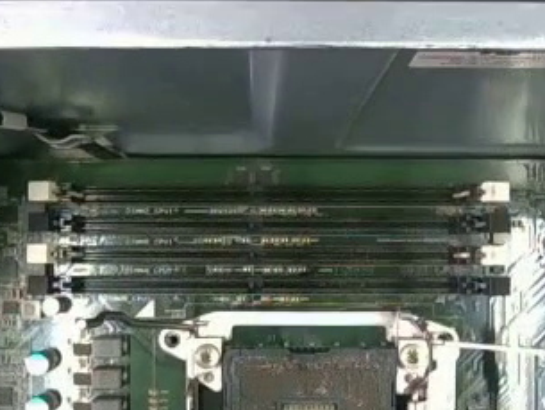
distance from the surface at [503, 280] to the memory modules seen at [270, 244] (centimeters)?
~7.8 cm

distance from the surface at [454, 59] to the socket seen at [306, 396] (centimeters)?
~13.7 cm

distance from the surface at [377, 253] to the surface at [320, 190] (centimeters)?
~2.9 cm

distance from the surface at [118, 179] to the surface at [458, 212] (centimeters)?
~11.7 cm

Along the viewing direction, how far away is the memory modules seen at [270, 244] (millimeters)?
~244 mm

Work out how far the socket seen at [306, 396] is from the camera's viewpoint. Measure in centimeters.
~23.9 cm

